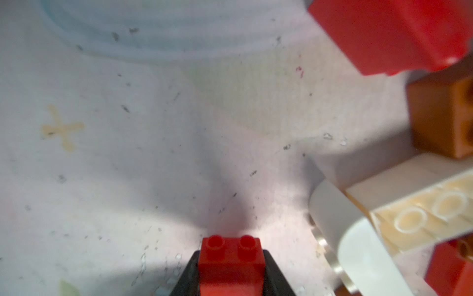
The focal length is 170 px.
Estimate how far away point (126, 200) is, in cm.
10.4
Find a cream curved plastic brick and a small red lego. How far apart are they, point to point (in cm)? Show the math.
Cream curved plastic brick: at (416, 199), depth: about 7.6 cm
Small red lego: at (230, 264), depth: about 7.7 cm
Gap in the image plane: about 8.9 cm
Depth gap = 7.7 - 7.6 = 0.1 cm
Straight-line distance = sqrt(gap in the image plane^2 + depth gap^2) = sqrt(8.9^2 + 0.1^2) = 8.9 cm
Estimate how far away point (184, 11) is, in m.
0.071
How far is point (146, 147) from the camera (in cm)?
9.2
